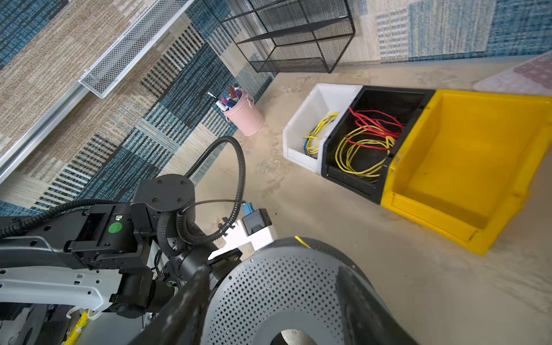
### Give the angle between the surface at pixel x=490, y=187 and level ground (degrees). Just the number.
1

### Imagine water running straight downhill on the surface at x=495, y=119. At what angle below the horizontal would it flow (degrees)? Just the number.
82

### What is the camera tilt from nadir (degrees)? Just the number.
47

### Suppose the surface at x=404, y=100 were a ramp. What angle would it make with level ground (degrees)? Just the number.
67

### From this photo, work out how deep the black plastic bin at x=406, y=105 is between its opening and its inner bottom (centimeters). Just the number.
7

